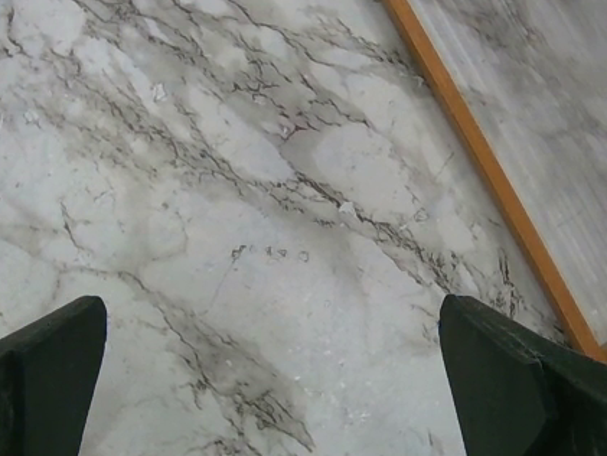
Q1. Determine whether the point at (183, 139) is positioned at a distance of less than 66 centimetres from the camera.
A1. yes

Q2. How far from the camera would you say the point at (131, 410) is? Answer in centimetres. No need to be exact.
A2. roughly 28 centimetres

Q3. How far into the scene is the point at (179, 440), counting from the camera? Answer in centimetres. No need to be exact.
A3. roughly 28 centimetres

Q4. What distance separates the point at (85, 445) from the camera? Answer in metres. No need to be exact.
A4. roughly 0.28 metres

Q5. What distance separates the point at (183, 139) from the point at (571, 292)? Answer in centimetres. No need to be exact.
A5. roughly 24 centimetres

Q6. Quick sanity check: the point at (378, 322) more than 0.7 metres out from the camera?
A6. no

